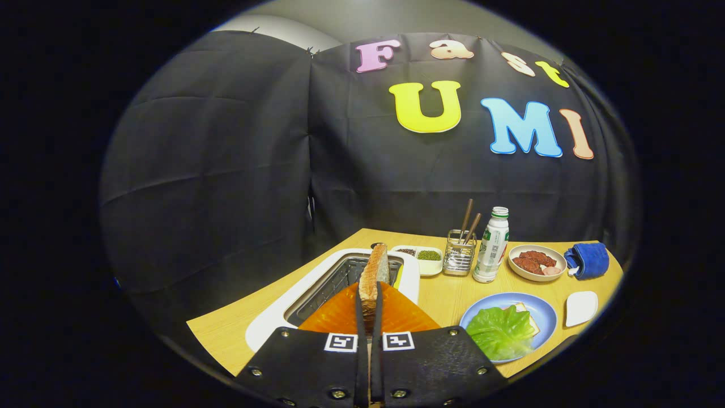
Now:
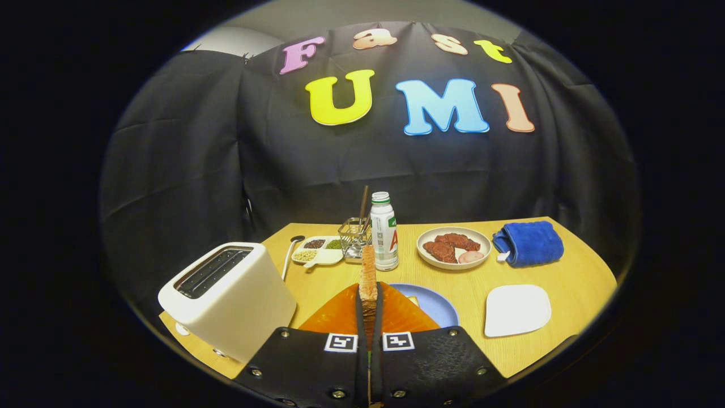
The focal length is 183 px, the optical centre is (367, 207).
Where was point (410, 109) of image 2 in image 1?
[496, 127]
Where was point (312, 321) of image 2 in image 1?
on the gripper
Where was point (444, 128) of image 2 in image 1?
[526, 149]
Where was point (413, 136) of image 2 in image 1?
[498, 154]
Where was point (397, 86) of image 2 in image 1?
[482, 102]
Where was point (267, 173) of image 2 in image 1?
[344, 173]
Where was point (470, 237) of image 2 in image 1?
[548, 254]
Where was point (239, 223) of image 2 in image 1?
[301, 221]
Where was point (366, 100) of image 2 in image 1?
[455, 112]
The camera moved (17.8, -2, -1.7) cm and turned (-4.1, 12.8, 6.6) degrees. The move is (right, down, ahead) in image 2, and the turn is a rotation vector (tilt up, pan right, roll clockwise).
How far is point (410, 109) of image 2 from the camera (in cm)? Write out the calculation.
Same point in image 1: (496, 127)
Lens distortion: too large to triangulate
Depth ≈ 62.3 cm
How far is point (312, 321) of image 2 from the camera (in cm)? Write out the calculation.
Same point in image 1: it moves with the camera, so can't triangulate
Depth ≈ 7.8 cm
